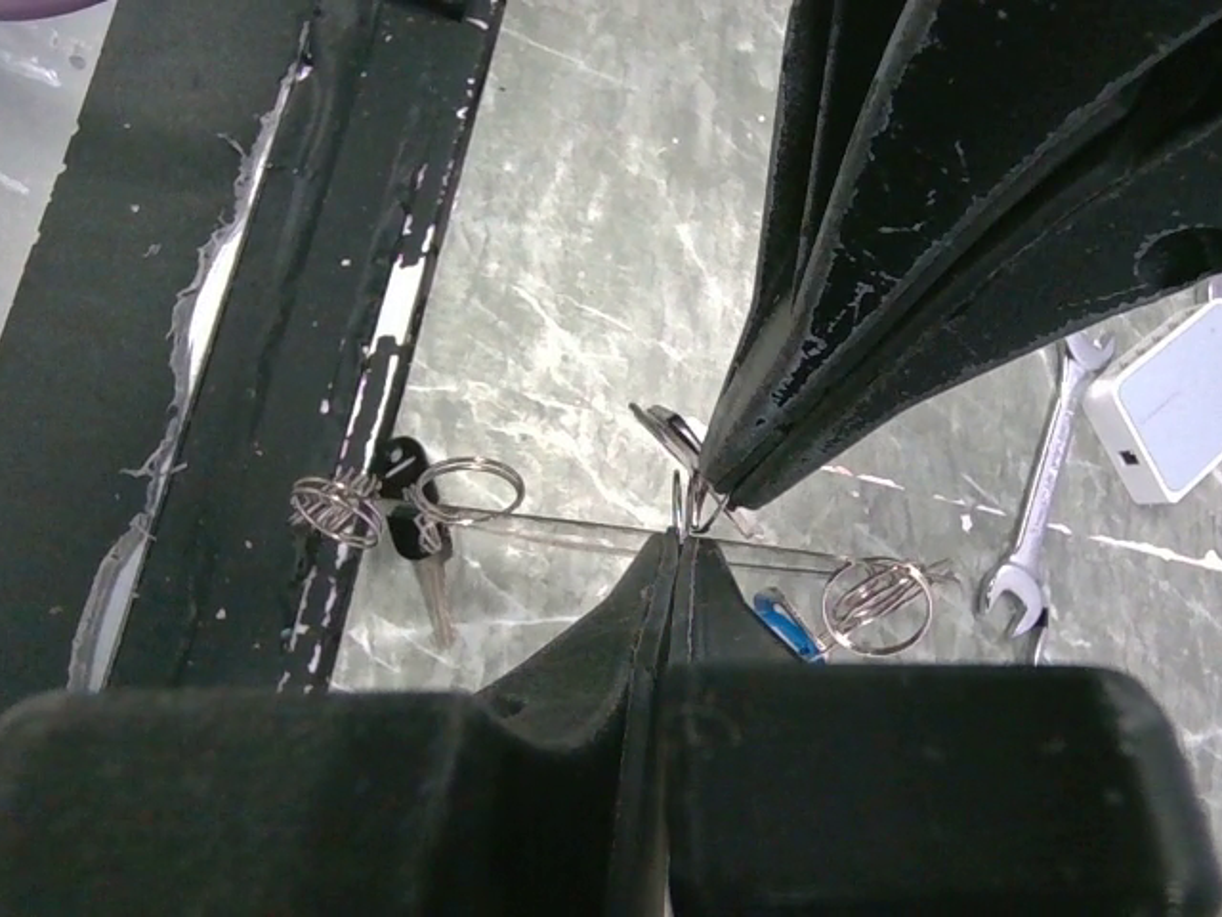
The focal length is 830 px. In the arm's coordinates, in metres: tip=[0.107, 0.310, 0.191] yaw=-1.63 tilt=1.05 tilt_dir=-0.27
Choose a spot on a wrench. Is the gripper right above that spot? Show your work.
Wrench: at (1014, 581)
Spot straight below the gripper: (539, 567)
Gap right in the image ≈ 0.222 m
Gap up in the image ≈ -0.005 m
Image right, in the arm's axes = (cos(yaw), sin(yaw)) = (cos(-1.63), sin(-1.63)) = (-0.059, -0.998)
Image up, in the arm's axes = (-sin(yaw), cos(yaw)) = (0.998, -0.059)
Move = gap right × image right + gap up × image up = 0.222 × (-0.059, -0.998) + (-0.005) × (0.998, -0.059) = (-0.018, -0.221) m
Target = tip + move = (0.107, 0.310) + (-0.018, -0.221) = (0.089, 0.089) m
Distance to move = √((-0.018)² + (-0.221)²) = 0.222 m
Lined up (within 0.02 m)? 0.222 ≥ 0.02, so no
